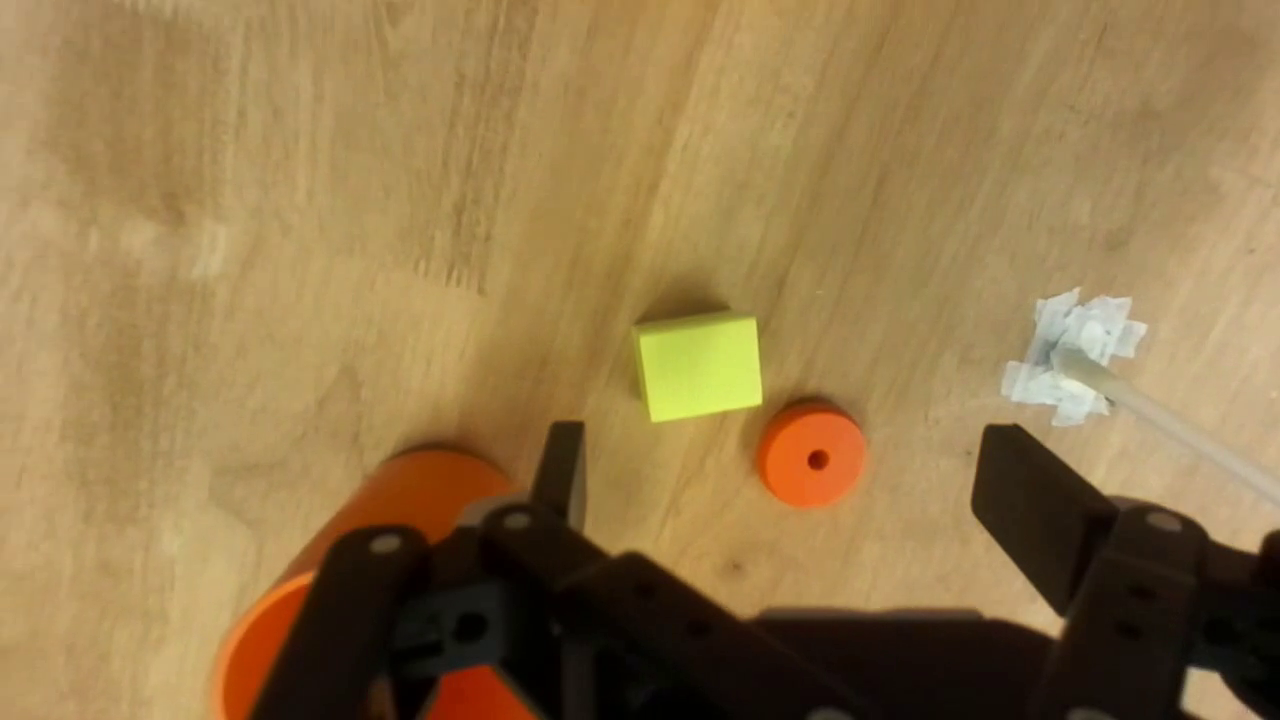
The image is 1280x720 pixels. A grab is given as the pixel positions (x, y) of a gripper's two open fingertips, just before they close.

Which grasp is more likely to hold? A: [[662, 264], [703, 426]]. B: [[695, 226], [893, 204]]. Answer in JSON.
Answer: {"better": "A", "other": "misses"}

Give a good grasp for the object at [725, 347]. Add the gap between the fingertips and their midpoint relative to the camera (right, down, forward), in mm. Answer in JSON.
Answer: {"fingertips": [[681, 271], [696, 420]], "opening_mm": 50, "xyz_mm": [14, -5, 233]}

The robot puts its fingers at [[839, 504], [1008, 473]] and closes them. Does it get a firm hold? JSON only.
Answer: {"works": false, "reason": "misses"}

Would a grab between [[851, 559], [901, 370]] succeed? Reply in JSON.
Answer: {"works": false, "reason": "slips"}

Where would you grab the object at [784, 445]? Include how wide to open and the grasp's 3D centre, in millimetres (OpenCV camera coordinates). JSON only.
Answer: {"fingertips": [[738, 498], [876, 398]], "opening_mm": 59, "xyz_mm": [56, 30, 254]}

